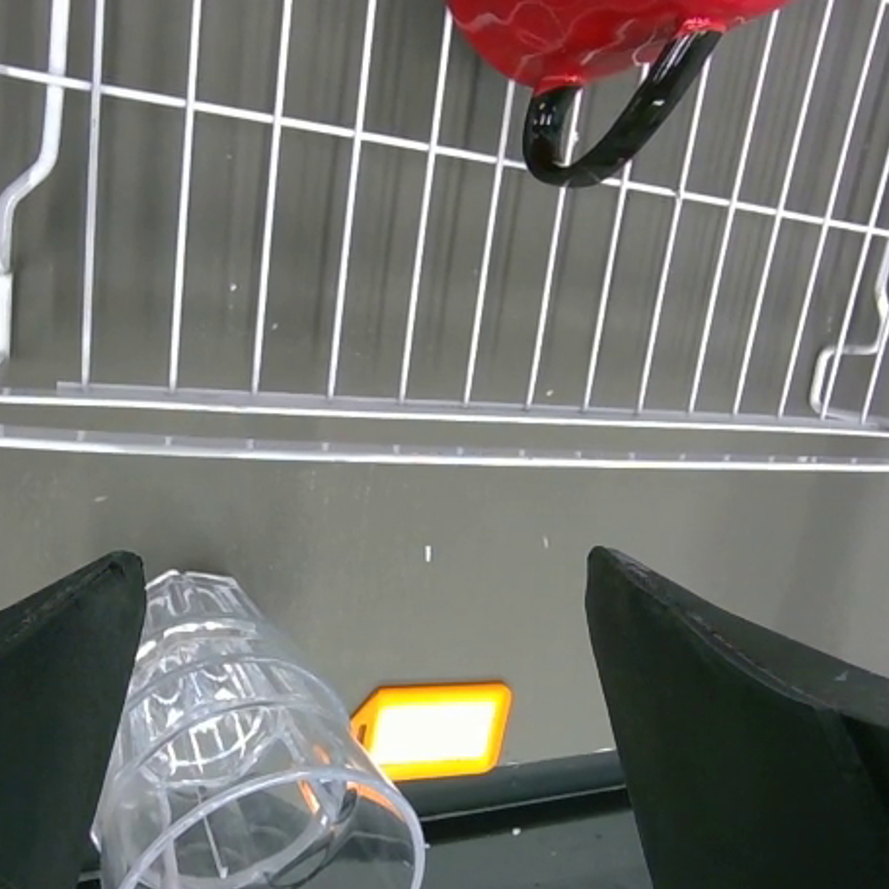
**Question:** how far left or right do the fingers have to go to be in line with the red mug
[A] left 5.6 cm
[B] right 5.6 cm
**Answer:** B

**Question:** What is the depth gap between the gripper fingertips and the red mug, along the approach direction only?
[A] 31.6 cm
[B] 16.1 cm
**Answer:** B

